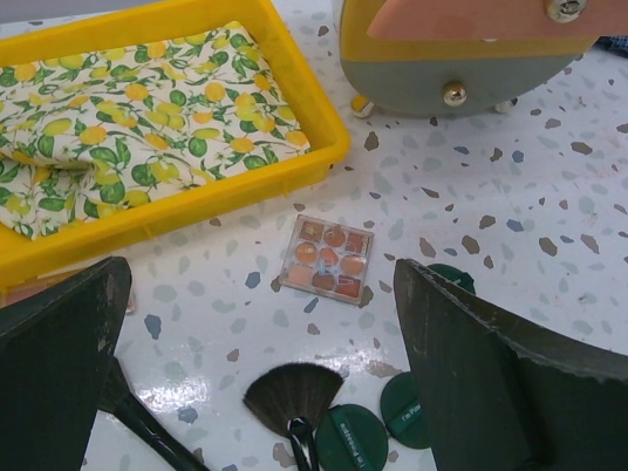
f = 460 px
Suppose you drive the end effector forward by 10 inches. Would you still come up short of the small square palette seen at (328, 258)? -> Nope
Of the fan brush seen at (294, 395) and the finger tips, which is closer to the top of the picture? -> The finger tips are nearer the top of the picture than the fan brush seen at (294, 395).
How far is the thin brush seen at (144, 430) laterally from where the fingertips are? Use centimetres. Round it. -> About 9 centimetres to the left, I think.
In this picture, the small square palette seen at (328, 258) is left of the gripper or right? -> I'd say right.
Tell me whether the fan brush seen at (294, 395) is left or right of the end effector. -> Confirmed: right.
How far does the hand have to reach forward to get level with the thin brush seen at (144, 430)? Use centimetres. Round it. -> Close to 1 centimetre.
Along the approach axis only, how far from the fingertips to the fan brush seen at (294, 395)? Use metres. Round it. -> 0.03 metres from the fingertips.
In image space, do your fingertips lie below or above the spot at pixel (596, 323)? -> In the photo, the fingertips are above the spot at pixel (596, 323).
